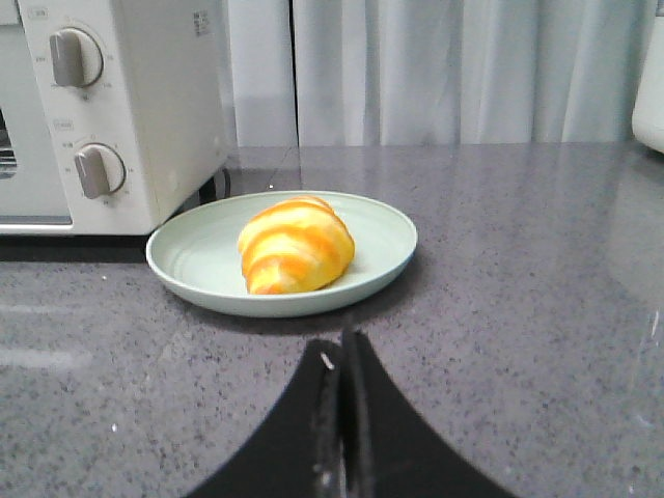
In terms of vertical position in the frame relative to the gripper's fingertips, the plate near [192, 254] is further up.
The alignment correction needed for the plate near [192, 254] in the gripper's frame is 11.1 cm left and 8.1 cm down.
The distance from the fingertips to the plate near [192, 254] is 30.1 cm.
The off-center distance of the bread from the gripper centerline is 2.6 cm left.
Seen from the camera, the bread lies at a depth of 33.1 cm.
